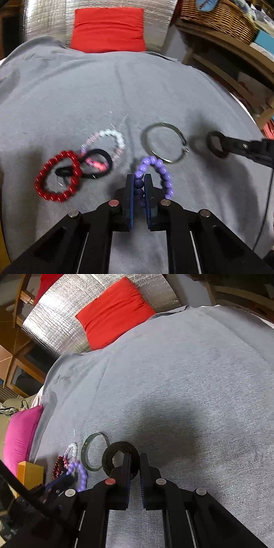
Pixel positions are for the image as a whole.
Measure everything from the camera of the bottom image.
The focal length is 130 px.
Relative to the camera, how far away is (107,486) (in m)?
0.07

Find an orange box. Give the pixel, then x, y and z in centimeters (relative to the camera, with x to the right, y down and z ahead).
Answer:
(30, 473), at (-28.4, 15.8, 22.5)

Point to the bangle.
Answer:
(94,452)

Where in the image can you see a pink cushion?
(19, 436)

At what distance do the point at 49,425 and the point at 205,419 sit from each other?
19.62 inches

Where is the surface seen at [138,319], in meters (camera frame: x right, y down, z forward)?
(0.011, -0.436, 0.504)

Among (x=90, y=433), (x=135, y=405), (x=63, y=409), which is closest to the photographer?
(x=135, y=405)

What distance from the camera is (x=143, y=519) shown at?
102mm

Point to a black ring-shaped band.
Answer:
(120, 455)

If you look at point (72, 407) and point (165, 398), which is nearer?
point (165, 398)

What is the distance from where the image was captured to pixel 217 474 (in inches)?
3.70

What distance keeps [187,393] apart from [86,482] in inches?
7.81

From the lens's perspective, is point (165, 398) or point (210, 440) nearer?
point (210, 440)

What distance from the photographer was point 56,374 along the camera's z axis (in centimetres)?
53.9

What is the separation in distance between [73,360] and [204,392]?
604 millimetres

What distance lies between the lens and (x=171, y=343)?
0.787 ft

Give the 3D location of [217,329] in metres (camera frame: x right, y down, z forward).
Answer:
(0.162, -0.169, 0.186)

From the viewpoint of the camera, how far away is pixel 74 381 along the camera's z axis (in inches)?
17.72

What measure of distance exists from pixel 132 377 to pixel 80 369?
33.8 centimetres

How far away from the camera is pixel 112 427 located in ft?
0.65

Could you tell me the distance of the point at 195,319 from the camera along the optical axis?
24.7 cm
